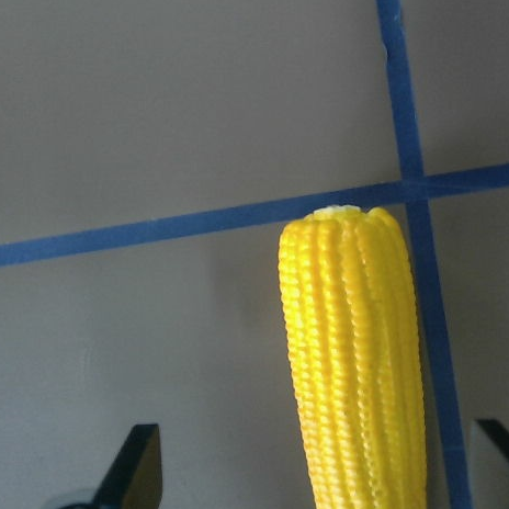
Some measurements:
in-plane offset from the gripper's centerline to the corn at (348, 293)	1.5 cm to the right, 4.1 cm up
fingers to the corn forward along the tool axis	2.4 cm
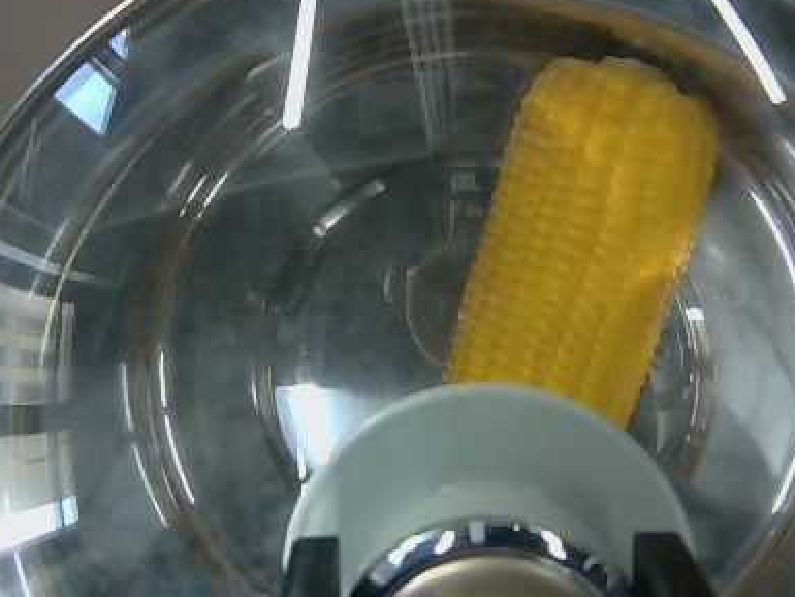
in-plane offset from the gripper's centerline to the lid at (199, 259)	6.8 cm to the left, 4.3 cm up
fingers to the lid at (199, 259) forward along the tool axis	9.4 cm
